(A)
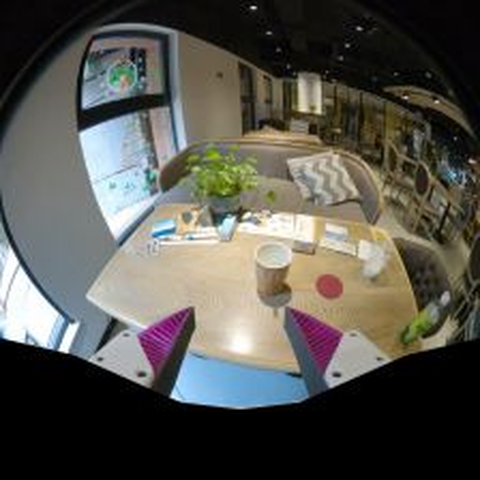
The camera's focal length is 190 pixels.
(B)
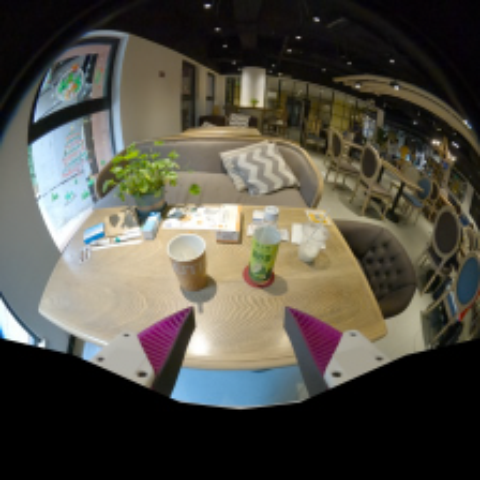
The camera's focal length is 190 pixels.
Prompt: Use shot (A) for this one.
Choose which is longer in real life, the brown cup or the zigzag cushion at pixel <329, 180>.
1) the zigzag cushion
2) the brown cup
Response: 1)

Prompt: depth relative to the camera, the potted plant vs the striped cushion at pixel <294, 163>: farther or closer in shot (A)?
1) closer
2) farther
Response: 1)

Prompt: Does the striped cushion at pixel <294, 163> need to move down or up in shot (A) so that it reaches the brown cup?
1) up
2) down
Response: 2)

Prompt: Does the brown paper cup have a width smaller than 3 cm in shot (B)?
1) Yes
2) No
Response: 2)

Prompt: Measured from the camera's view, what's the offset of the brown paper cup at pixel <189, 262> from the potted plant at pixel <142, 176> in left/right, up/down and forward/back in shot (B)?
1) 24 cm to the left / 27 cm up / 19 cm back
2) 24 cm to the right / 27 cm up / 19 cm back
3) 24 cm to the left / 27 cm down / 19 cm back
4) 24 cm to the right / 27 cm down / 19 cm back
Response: 4)

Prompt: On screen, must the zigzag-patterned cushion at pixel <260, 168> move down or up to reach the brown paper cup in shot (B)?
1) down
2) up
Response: 1)

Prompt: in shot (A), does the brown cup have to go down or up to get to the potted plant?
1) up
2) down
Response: 1)

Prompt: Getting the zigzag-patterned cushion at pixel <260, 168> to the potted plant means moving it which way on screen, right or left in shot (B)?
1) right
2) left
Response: 2)

